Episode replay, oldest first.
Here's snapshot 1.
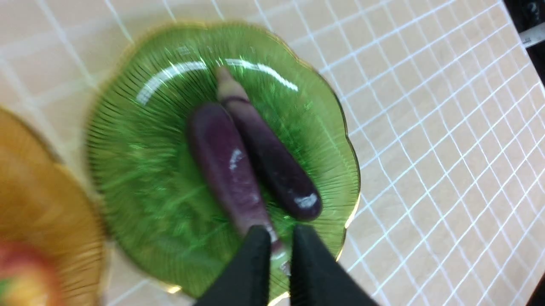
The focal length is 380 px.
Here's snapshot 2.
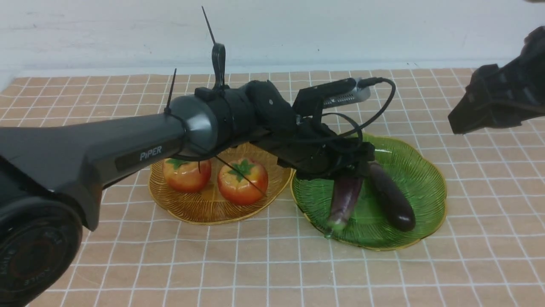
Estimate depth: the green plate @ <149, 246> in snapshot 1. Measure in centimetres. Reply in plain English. Maybe 29.7 cm.
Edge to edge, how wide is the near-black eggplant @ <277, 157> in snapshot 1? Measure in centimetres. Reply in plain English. I'd put it at 2.8 cm.
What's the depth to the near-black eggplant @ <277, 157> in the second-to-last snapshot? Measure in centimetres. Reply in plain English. It's 32.9 cm away.
